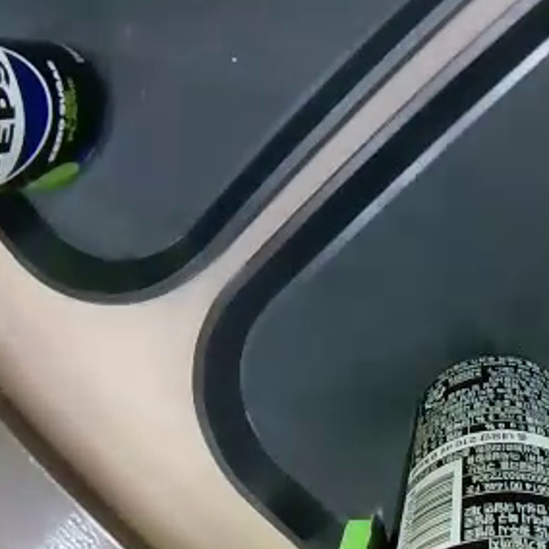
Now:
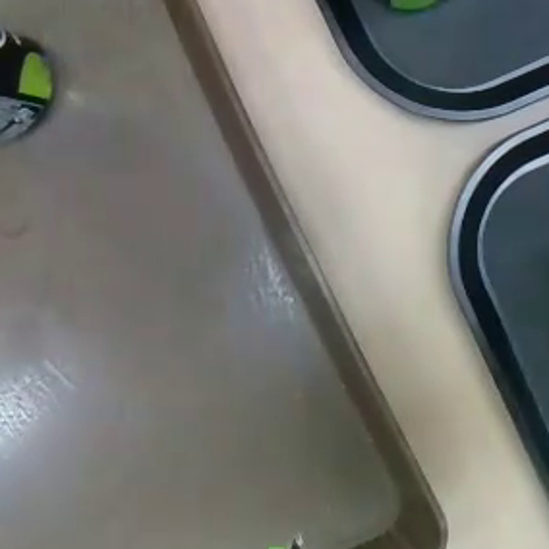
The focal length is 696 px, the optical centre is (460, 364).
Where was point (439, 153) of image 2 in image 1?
[171, 329]
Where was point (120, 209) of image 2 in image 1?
out of view
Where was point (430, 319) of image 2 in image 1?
[242, 509]
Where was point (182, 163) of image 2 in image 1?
out of view
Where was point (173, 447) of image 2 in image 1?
out of view
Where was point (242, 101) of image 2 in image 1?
out of view
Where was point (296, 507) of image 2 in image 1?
out of view
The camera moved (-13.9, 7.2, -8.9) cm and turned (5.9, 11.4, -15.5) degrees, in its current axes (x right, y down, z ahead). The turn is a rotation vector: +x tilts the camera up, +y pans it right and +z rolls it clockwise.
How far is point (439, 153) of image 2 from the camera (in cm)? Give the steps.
In image 1: (171, 329)
Lens distortion: too large to triangulate
Depth by eye ≈ 30.9 cm
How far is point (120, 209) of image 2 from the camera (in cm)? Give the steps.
In image 1: out of view, so can't triangulate
Depth by eye ≈ 29.8 cm
